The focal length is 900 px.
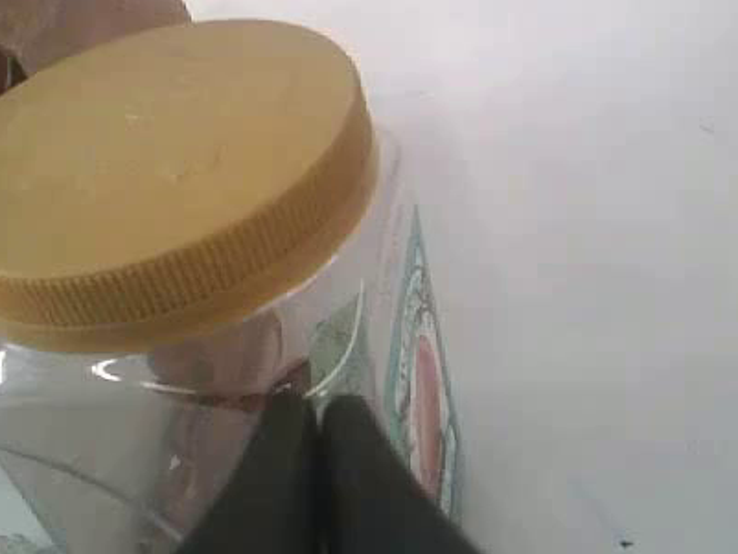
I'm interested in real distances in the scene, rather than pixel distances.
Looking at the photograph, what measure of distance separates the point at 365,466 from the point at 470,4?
1.820 feet

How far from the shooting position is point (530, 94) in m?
0.510

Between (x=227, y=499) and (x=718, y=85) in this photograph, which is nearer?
(x=227, y=499)

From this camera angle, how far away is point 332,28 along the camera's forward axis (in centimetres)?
61.3

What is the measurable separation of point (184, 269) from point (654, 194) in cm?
32.2

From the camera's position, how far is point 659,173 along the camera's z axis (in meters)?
0.439

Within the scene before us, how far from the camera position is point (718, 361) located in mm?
349

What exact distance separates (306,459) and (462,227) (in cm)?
33.3

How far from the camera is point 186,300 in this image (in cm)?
15.5

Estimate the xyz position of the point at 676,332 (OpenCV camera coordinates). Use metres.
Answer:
(0.117, 0.021, 0.362)

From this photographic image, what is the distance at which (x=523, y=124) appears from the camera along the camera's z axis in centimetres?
48.8

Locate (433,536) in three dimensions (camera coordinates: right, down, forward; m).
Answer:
(0.006, 0.024, 0.086)

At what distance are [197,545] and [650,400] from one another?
283mm

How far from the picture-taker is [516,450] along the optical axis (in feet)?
1.076

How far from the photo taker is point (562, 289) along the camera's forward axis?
388 mm

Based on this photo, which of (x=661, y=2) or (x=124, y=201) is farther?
(x=661, y=2)

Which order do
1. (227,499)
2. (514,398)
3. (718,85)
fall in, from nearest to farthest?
(227,499) < (514,398) < (718,85)

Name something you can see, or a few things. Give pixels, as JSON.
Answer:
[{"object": "gold-lidded glass jar", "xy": [157, 173]}]
